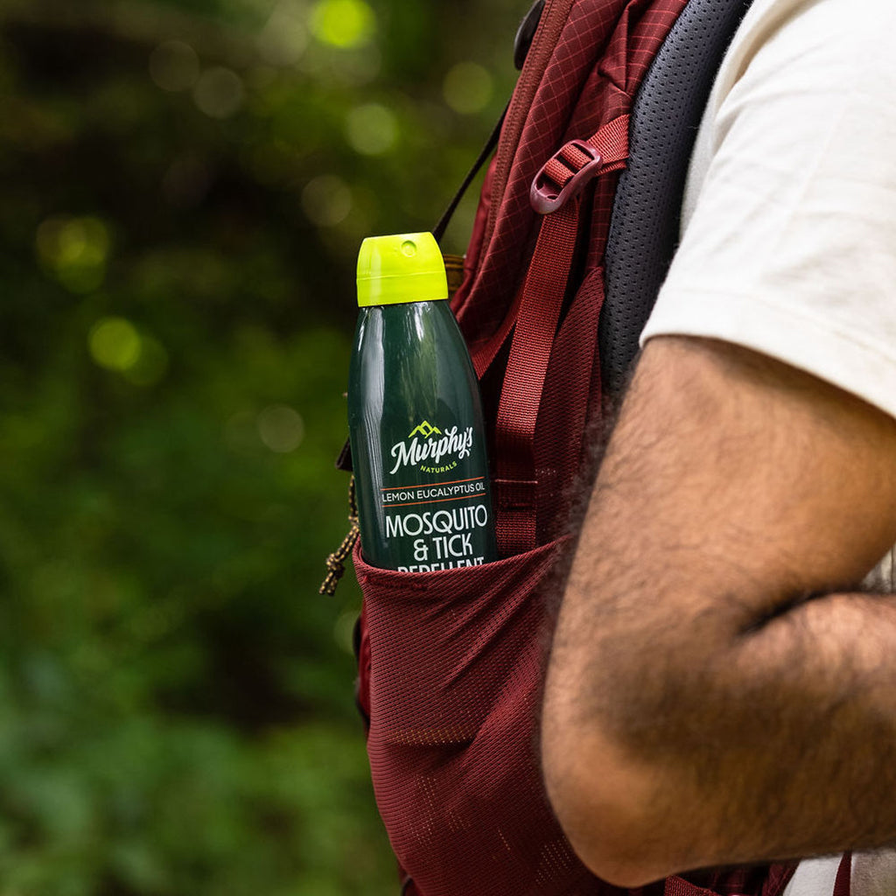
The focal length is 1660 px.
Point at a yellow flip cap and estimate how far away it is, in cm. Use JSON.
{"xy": [401, 269], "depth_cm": 61.1}
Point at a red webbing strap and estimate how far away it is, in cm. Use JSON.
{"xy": [536, 356], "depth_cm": 59.5}
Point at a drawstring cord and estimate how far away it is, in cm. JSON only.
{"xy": [342, 548], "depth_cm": 69.5}
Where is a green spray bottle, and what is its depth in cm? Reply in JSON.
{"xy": [416, 416], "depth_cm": 59.1}
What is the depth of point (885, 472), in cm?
47.4
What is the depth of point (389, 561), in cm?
59.4
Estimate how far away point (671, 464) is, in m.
0.48
